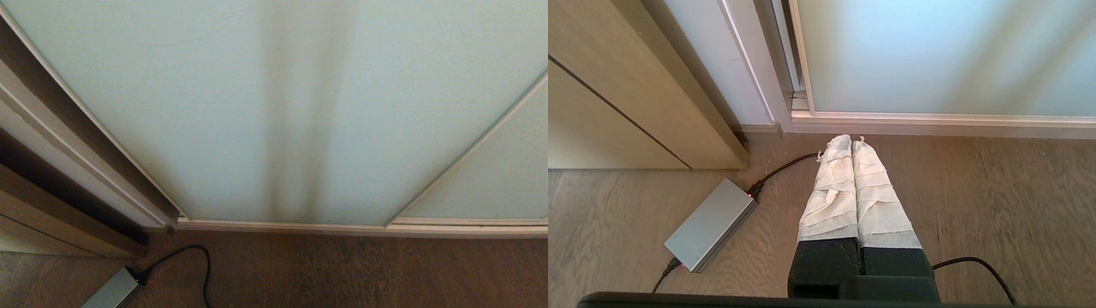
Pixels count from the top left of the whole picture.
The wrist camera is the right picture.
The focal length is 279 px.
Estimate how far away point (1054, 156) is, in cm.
76.0
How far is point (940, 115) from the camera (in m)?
0.743
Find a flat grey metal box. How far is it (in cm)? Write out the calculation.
Location: (712, 224)
Opposite edges: (679, 260), (744, 190)
Span in pixels = sqrt((744 - 679)^2 + (260 - 190)^2) = 96 px
True span: about 21.5 cm
Distance from the camera = focal length * true span / span in pixels = 279 * 21.5 / 96 = 62.5 cm
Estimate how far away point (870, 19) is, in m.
0.486
